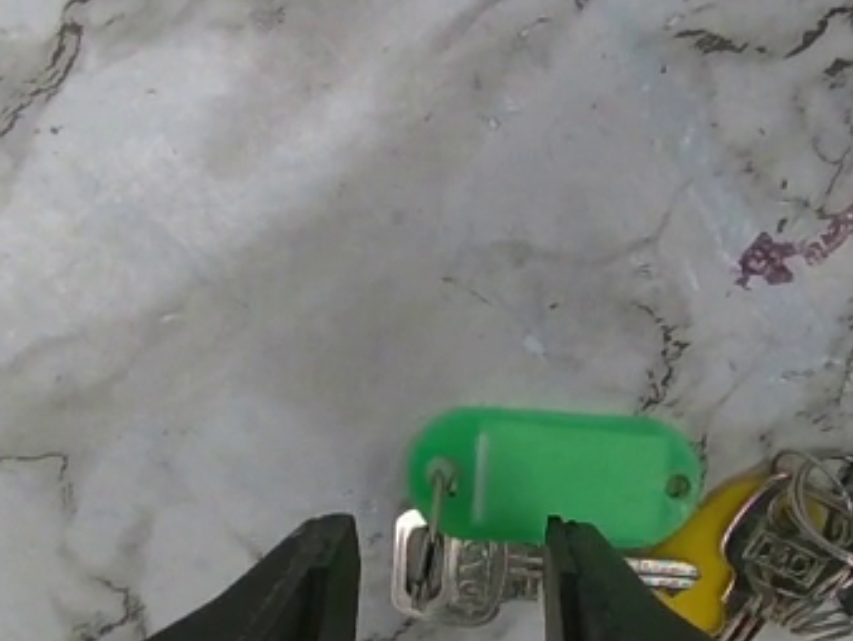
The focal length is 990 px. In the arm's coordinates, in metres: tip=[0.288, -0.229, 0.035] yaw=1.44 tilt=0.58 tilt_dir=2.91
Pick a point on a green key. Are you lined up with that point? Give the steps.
Green key: pixel (619, 475)
Going straight down, the gripper lands at: (448, 507)
Offset right in the image ≈ 0.028 m
Offset up in the image ≈ 0.005 m
Image right, in the arm's axes = (cos(yaw), sin(yaw)) = (cos(1.44), sin(1.44)) = (0.130, 0.991)
Image up, in the arm's axes = (-sin(yaw), cos(yaw)) = (-0.991, 0.130)
Move = offset right · image right + offset up · image up = 0.028 · (0.130, 0.991) + 0.005 · (-0.991, 0.130) = (-0.001, 0.028) m
New position = tip + move = (0.288, -0.229) + (-0.001, 0.028) = (0.287, -0.201) m
Distance to move = √((-0.001)² + 0.028²) = 0.028 m
Lined up (within 0.02 m)? 0.028 ≥ 0.02, so no
